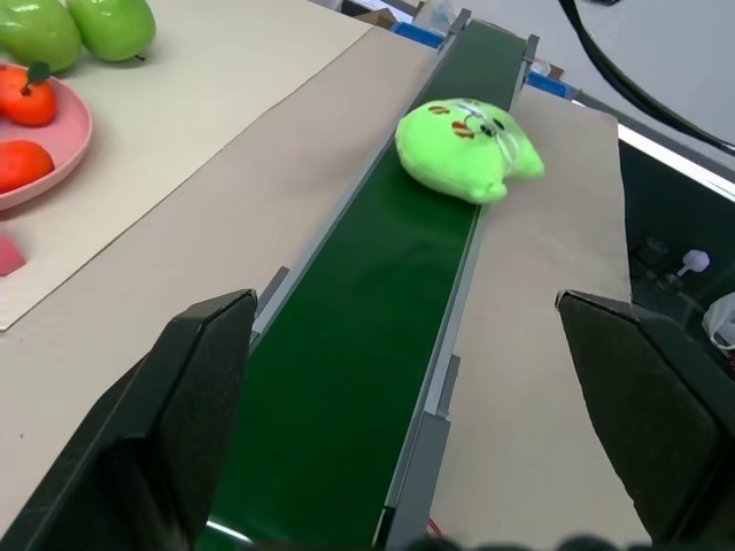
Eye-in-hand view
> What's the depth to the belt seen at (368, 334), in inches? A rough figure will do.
9 in
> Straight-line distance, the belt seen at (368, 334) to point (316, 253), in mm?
58 mm
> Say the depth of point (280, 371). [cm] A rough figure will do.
20 cm
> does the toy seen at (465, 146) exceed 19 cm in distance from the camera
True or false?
true
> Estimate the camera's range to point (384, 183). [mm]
306 mm
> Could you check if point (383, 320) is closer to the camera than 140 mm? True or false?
false
